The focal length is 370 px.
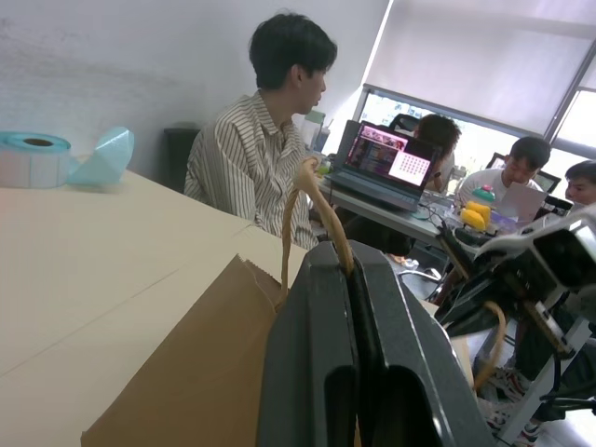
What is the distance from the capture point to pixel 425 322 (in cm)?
6.5

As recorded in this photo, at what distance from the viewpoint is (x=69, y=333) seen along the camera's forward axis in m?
0.386

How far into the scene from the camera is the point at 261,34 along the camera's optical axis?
0.918m

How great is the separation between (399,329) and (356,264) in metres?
0.019

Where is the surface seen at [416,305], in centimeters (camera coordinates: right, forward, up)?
(2.1, 6.8, -1.5)

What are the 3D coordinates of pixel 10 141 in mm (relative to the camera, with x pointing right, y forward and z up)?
(-549, 683, 163)

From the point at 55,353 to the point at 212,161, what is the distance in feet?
2.128

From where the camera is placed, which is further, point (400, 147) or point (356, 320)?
point (400, 147)

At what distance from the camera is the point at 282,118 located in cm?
97.7

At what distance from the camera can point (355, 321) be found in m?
0.068

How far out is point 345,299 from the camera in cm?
6.8

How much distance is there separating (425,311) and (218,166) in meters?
0.905

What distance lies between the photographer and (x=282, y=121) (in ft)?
3.220

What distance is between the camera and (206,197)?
98.6cm

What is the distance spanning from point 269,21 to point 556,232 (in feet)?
2.906

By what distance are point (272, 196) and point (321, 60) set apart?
373 mm

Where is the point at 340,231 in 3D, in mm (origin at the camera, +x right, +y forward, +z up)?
(9, 80, -1)

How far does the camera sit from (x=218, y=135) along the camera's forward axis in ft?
2.991

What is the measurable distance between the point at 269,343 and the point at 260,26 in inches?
39.99
